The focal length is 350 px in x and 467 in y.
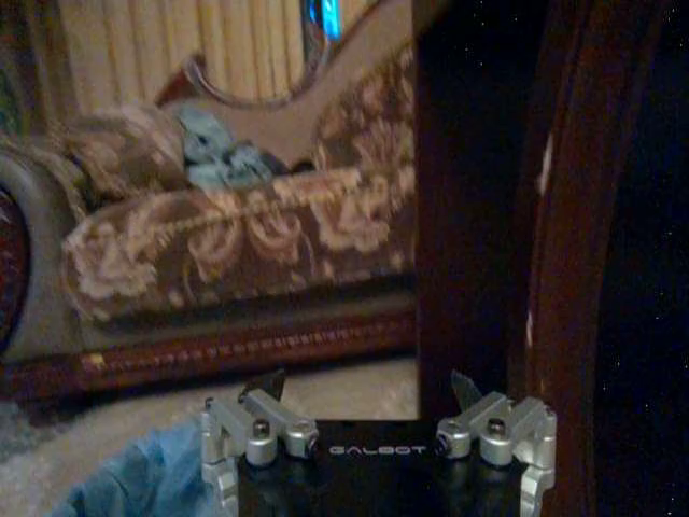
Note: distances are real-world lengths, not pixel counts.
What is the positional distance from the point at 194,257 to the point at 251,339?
0.25 meters

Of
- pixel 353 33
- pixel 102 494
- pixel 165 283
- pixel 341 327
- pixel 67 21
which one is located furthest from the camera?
pixel 67 21

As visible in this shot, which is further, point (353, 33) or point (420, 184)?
point (353, 33)

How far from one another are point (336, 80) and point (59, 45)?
174.3 cm

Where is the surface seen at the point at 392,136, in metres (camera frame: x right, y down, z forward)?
(0.190, -0.419, 1.508)

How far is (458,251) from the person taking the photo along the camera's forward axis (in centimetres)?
65.1

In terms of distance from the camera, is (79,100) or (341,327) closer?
(341,327)

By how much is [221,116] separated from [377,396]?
4.212 feet

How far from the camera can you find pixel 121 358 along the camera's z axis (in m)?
0.99

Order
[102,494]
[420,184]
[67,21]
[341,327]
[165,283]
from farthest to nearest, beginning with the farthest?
1. [67,21]
2. [341,327]
3. [165,283]
4. [420,184]
5. [102,494]

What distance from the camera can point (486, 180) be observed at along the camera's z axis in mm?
631

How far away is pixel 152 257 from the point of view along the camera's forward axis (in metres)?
0.88

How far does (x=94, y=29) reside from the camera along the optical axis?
211.2 centimetres

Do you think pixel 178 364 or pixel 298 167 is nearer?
pixel 178 364

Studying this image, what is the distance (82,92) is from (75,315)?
1.76m

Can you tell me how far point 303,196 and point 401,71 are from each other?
874mm

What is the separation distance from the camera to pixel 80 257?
0.86 meters

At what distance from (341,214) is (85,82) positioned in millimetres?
2170

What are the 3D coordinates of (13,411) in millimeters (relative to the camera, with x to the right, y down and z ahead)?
(-1031, 336, 1069)

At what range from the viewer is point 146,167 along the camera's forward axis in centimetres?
103.0

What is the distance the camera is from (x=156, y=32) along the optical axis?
7.077 feet

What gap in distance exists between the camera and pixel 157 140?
1.13 meters

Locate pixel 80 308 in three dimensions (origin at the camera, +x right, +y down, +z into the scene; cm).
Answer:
(-68.1, 8.1, 87.9)
